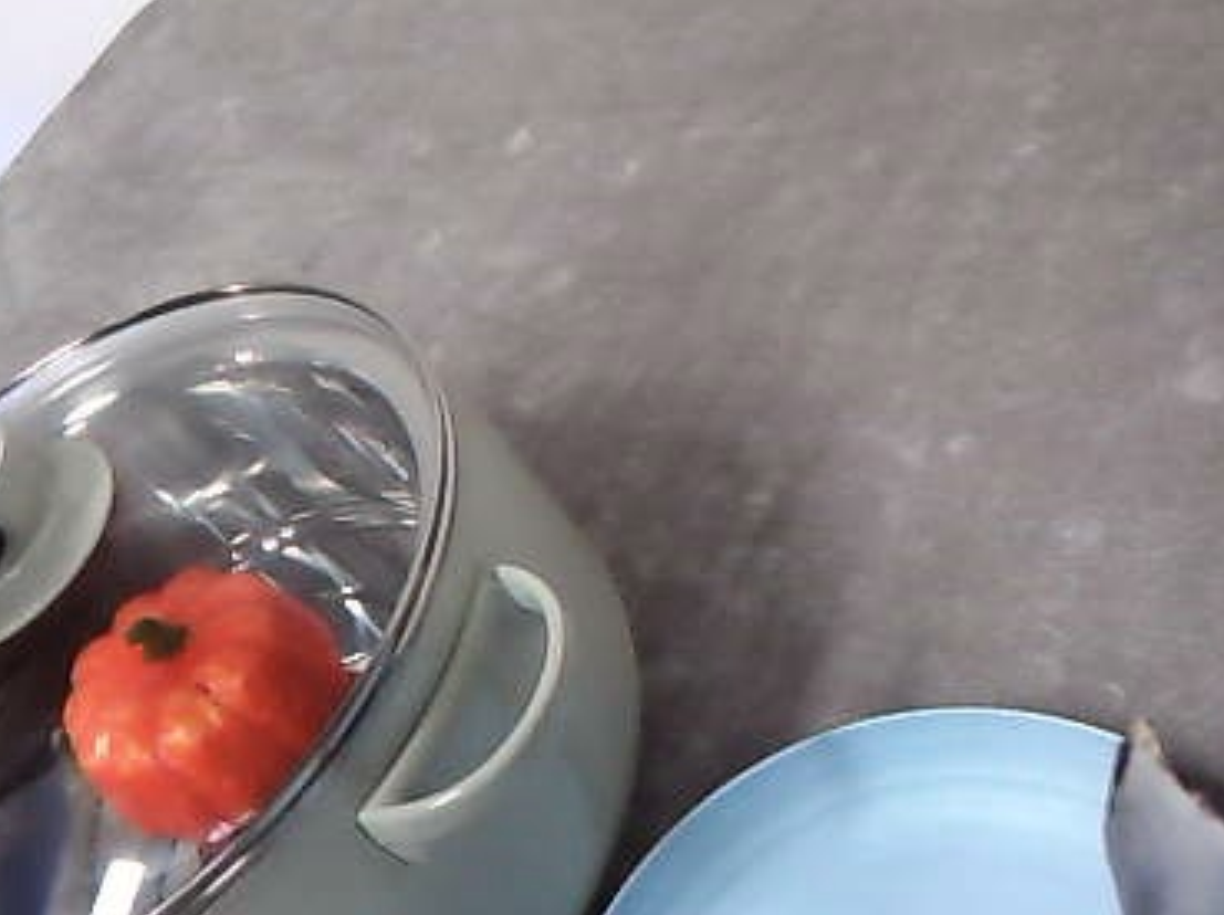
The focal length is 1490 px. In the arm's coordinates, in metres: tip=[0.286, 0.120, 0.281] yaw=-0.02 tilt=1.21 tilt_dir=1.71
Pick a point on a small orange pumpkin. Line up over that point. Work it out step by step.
Small orange pumpkin: at (204, 697)
Spot straight below the gripper: below the picture
Gap right in the picture ≈ -0.184 m
Gap up in the picture ≈ 0.179 m
Picture right, in the arm's axes = (cos(yaw), sin(yaw)) = (cos(-0.02), sin(-0.02)) = (1.000, -0.020)
Picture up, in the arm's axes = (-sin(yaw), cos(yaw)) = (0.020, 1.000)
Move = gap right * picture right + gap up * picture up = -0.184 * (1.000, -0.020) + 0.179 * (0.020, 1.000) = (-0.180, 0.183) m
Target = tip + move = (0.286, 0.120) + (-0.180, 0.183) = (0.106, 0.303) m
Distance to move = sqrt((-0.180)^2 + 0.183^2) = 0.257 m
Lined up before the move (within 0.02 m)? 0.257 >= 0.02, so no
